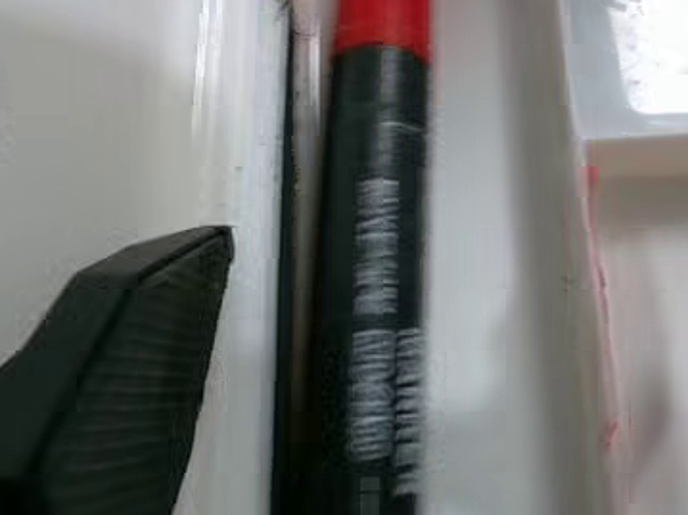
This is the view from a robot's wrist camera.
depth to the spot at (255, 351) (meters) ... 0.11
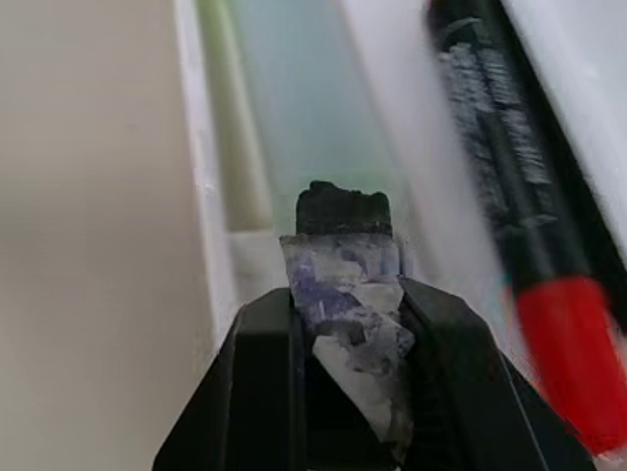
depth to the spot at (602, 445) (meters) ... 0.12
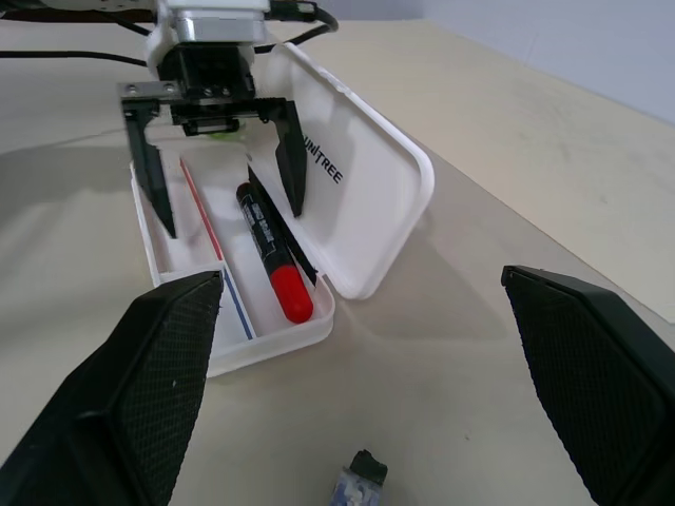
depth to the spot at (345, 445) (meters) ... 0.18
